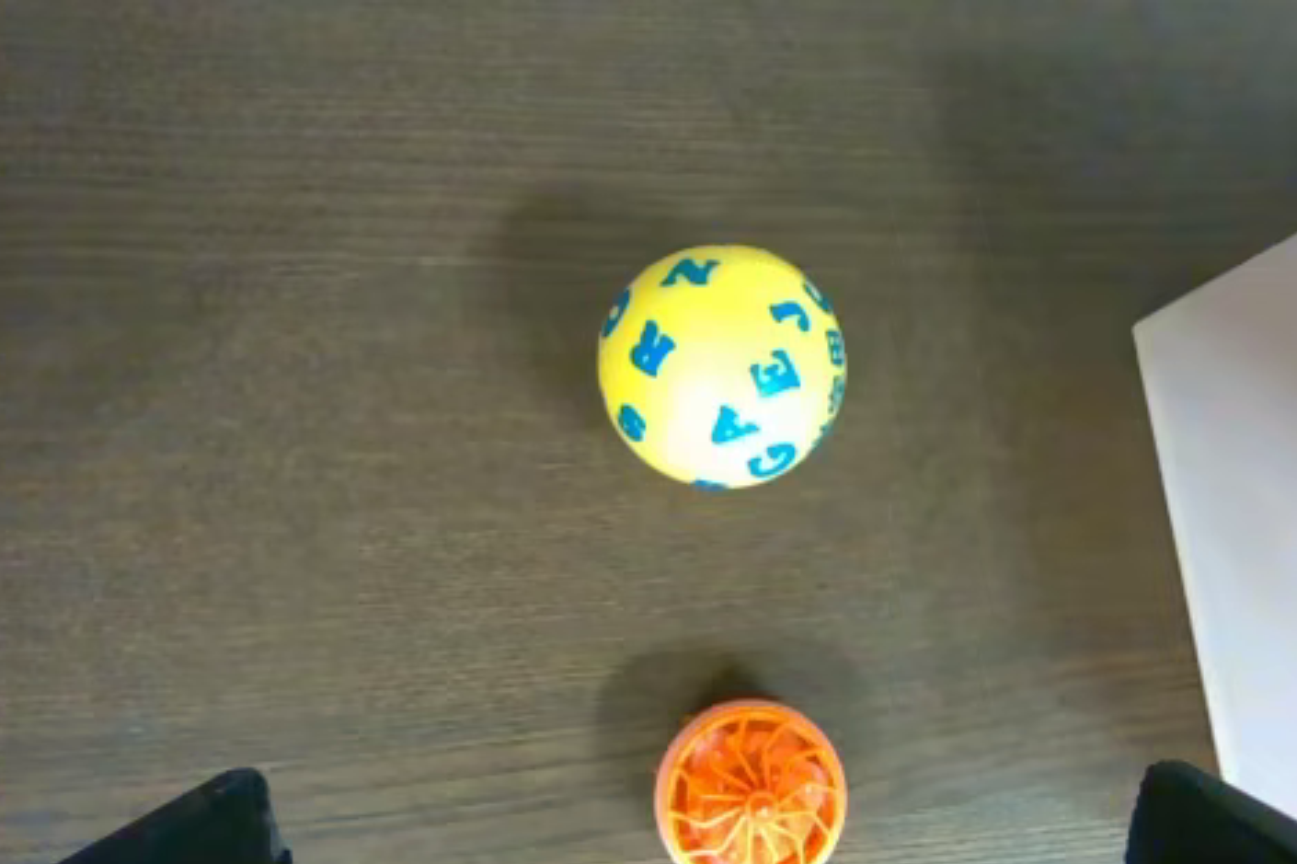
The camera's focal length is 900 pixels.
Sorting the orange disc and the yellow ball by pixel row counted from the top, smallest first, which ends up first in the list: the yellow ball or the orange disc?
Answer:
the yellow ball
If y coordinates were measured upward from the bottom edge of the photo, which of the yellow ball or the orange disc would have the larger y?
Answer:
the yellow ball
